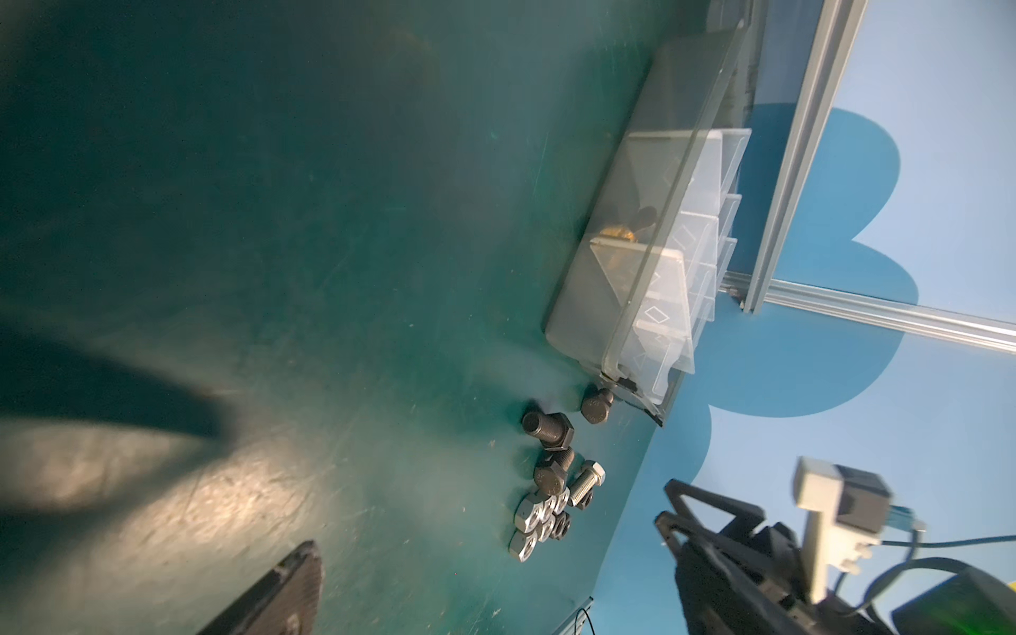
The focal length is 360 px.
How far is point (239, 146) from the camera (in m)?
0.078
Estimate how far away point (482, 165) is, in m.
0.137
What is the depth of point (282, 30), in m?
0.078
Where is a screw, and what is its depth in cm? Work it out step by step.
Pixel: (594, 474)
Endpoints: (574, 505), (598, 463)
Size in the image = √((598 − 574)² + (505 − 463)²) = 48 px
Real size ≈ 4.6 cm
Distance from the camera = focal length × real size ÷ size in the image = 360 × 4.6 ÷ 48 = 34.5 cm
